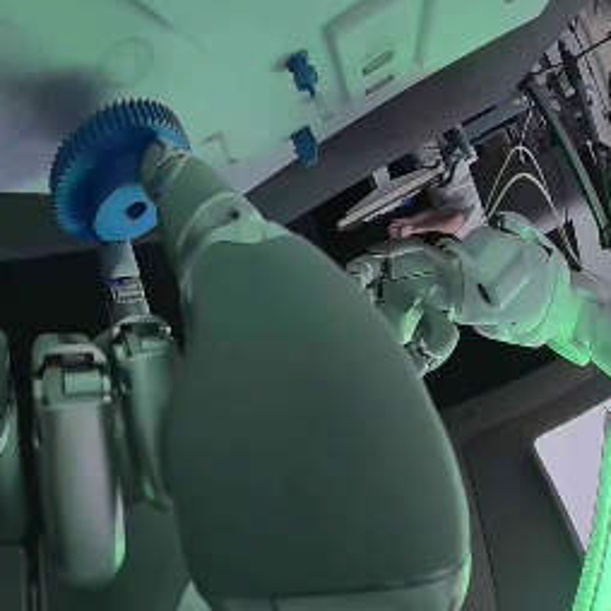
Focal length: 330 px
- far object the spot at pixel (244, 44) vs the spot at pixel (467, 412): The spot at pixel (467, 412).
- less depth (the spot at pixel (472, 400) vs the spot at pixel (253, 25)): The spot at pixel (253, 25).
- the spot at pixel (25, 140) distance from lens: 10 cm.
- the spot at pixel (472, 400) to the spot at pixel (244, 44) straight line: 310 cm.
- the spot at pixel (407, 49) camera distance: 21 cm.
